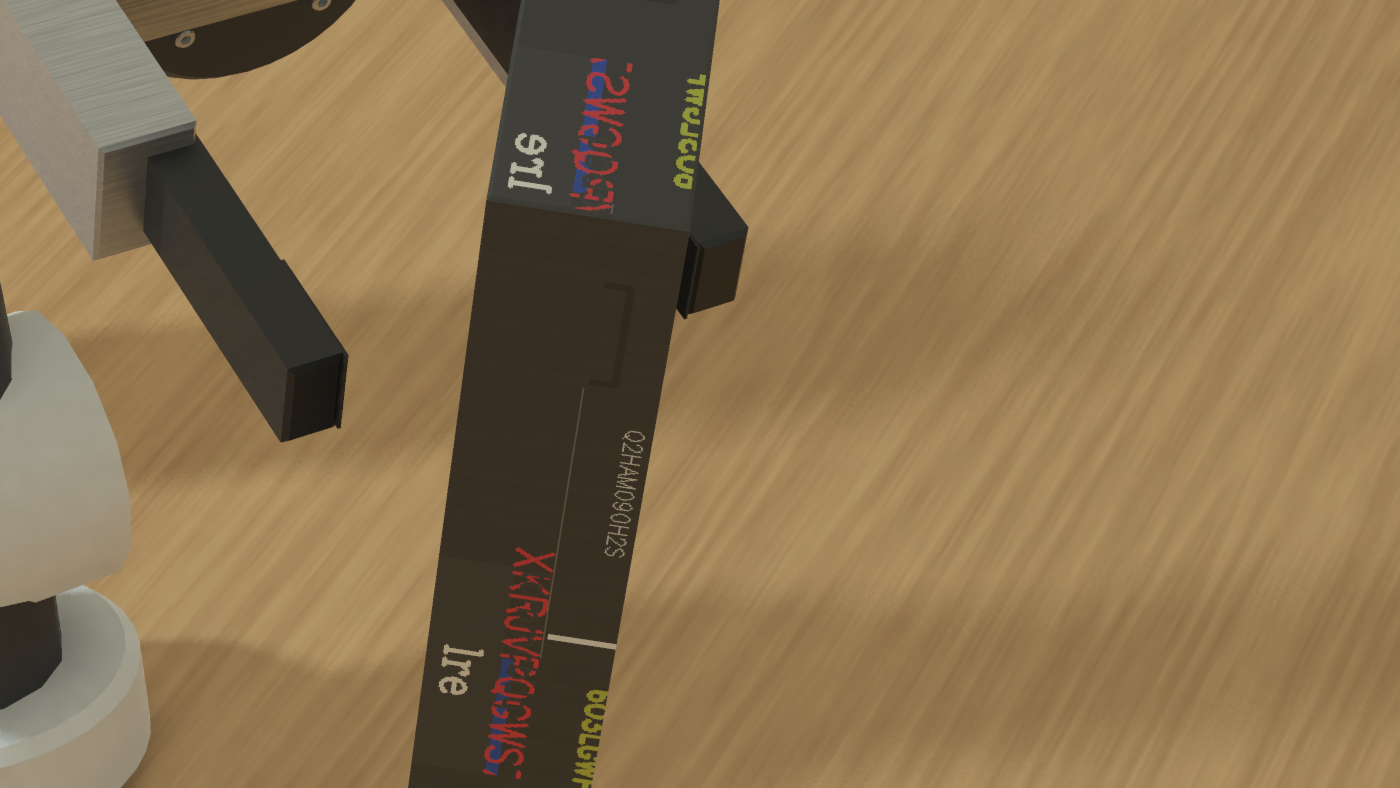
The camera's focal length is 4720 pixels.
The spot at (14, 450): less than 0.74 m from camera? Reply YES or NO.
NO
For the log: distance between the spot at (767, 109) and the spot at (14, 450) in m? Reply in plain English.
It's about 0.48 m.
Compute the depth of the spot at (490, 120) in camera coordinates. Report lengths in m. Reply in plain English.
1.75 m.
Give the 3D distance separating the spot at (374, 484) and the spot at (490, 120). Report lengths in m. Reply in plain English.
roughly 0.25 m
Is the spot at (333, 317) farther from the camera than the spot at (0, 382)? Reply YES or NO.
YES
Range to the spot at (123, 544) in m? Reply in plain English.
Roughly 1.37 m.
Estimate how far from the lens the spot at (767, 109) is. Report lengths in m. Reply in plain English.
The spot at (767, 109) sits about 1.75 m away.
